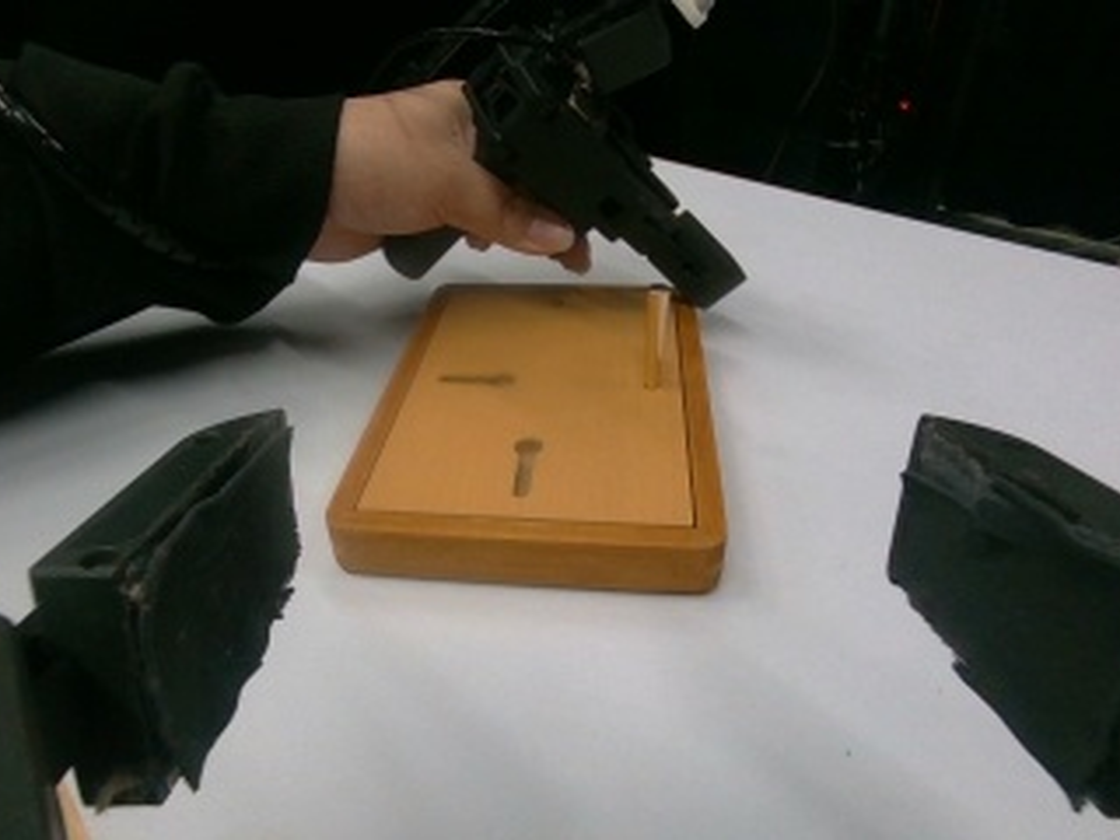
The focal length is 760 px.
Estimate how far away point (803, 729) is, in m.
0.191
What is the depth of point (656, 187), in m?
0.309
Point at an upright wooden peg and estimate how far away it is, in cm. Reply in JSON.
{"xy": [659, 334], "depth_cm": 29.9}
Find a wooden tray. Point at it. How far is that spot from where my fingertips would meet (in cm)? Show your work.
Where the fingertips would meet: at (576, 463), depth ~ 11.2 cm
Wooden tray: at (530, 533), depth ~ 22.6 cm
Ahead = object depth - fingertip depth = 22.6 - 11.2 = 11.4 cm
Right of the fingertips ~ -0.5 cm
Down from the fingertips ~ 2.7 cm
Straight-line distance = sqrt(ahead**2 + right**2 + down**2) = sqrt(11.4**2 + (-0.5)**2 + 2.7**2) = 11.7 cm
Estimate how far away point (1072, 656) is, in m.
0.070
